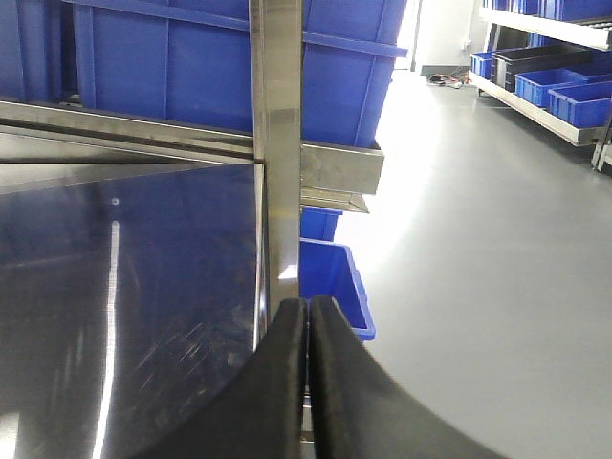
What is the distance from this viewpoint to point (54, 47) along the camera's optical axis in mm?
684

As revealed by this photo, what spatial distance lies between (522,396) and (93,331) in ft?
4.237

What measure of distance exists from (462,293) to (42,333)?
1.598 meters

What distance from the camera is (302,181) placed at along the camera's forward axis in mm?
736

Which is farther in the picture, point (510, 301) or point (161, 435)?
point (510, 301)

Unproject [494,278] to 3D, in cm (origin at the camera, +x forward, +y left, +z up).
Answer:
(181.8, -71.9, -24.5)

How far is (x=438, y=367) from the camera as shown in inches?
55.02

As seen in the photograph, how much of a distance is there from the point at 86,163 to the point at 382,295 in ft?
4.129

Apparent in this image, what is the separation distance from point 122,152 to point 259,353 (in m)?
0.627

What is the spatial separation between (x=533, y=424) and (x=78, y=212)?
121.7 centimetres

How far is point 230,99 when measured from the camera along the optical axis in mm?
708

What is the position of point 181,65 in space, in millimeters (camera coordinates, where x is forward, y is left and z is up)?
(684, 179, 214)

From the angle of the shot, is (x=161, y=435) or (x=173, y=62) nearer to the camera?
(x=161, y=435)

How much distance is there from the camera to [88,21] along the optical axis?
65.2 cm

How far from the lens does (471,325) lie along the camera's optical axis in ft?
5.159

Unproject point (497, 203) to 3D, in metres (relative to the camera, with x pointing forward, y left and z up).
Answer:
(2.423, -0.973, 0.057)

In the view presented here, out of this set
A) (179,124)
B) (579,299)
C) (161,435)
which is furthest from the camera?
(579,299)

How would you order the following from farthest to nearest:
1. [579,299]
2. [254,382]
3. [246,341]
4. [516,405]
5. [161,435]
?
1. [579,299]
2. [516,405]
3. [246,341]
4. [161,435]
5. [254,382]

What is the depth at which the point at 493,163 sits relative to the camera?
2.898 m

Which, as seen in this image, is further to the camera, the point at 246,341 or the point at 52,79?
the point at 52,79

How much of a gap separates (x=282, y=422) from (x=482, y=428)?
4.361ft

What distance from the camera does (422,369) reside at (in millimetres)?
1390

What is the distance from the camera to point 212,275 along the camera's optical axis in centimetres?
40.1
